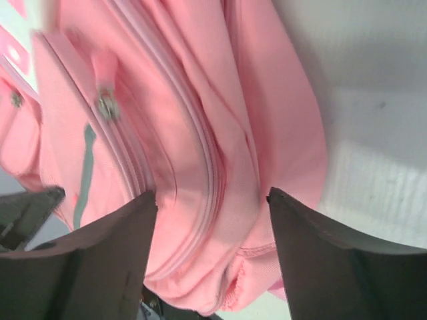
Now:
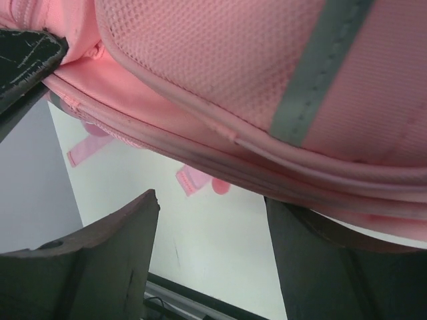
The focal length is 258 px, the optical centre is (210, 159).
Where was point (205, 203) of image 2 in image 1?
hidden
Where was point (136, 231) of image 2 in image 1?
on the gripper
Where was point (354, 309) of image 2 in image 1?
on the gripper
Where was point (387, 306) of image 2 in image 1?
on the gripper
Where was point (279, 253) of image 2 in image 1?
on the gripper
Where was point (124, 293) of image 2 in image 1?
on the gripper
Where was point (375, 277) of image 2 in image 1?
on the gripper
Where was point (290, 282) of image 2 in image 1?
on the gripper
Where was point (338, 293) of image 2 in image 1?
on the gripper
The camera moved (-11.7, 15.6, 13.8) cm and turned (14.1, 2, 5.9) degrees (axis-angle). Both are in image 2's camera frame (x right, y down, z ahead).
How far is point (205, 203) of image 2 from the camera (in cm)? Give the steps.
Match in image 1: hidden, so can't triangulate
Depth by eye ≈ 25.7 cm
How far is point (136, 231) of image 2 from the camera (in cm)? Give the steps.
Match in image 1: it moves with the camera, so can't triangulate
Depth by eye ≈ 10.5 cm
